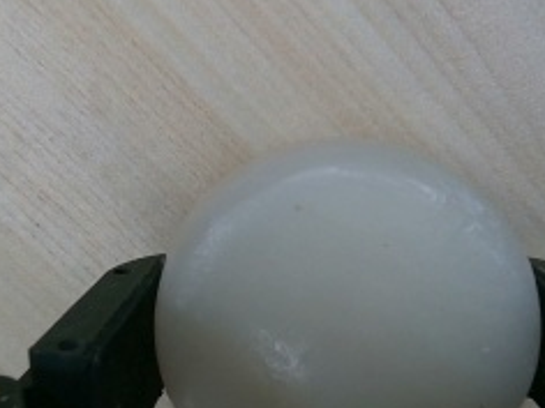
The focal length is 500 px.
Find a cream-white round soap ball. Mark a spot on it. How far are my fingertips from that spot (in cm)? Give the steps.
Where the fingertips would meet: pixel (334, 284), depth ≈ 11.2 cm
Cream-white round soap ball: pixel (347, 312), depth ≈ 7.5 cm
Forward = object depth - fingertip depth = 7.5 - 11.2 = -3.7 cm
Right of the fingertips ≈ -0.1 cm
Down from the fingertips ≈ 0.2 cm
Distance = sqrt(forward^2 + right^2 + down^2) = sqrt((-3.7)^2 + (-0.1)^2 + 0.2^2) = 3.7 cm
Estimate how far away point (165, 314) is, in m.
0.081
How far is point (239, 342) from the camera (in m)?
0.077
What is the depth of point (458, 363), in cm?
7.7
